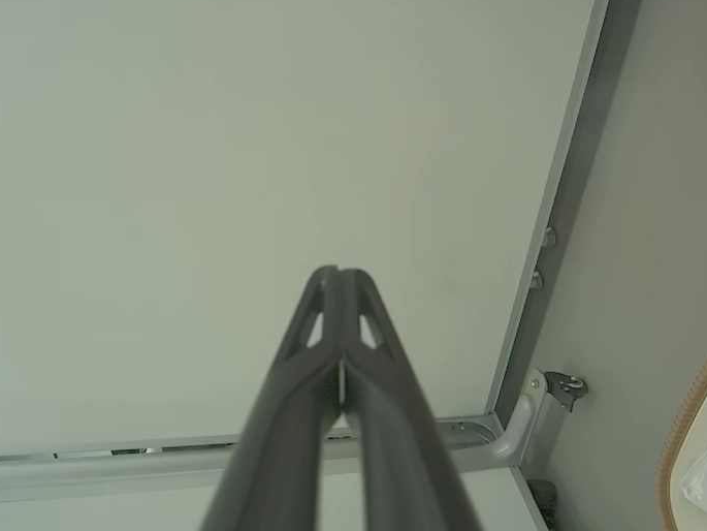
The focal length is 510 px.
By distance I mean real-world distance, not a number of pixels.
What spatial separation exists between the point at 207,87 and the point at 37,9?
0.209 m

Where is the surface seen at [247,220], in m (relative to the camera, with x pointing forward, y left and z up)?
(0.737, 0.156, 0.066)

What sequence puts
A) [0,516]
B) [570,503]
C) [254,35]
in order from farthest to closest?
[570,503], [0,516], [254,35]

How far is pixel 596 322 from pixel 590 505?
0.297 meters

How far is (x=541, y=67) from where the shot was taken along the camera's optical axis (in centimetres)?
67.4

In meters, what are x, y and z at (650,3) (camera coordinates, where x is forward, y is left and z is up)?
(0.650, -0.384, 0.338)

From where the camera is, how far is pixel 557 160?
75.5 cm

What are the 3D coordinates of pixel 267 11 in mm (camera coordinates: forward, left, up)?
(593, 103, 307)

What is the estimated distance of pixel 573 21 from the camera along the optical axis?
2.120 ft

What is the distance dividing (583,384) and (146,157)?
742 millimetres

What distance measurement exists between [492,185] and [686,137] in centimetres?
24.4

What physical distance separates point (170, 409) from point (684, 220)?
841 millimetres

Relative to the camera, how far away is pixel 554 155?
2.458 ft

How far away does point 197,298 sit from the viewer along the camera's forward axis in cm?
79.3

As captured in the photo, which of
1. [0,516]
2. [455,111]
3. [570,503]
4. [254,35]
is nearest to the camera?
[254,35]

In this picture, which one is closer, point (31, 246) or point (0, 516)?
point (31, 246)

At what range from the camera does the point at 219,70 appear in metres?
0.619

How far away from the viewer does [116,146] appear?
64.5 centimetres

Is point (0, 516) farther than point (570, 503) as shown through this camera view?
No

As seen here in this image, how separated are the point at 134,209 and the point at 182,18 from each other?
267 millimetres

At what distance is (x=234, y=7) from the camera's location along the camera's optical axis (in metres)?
0.584

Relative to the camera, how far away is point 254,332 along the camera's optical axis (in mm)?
847

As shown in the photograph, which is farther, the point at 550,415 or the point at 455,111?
the point at 550,415
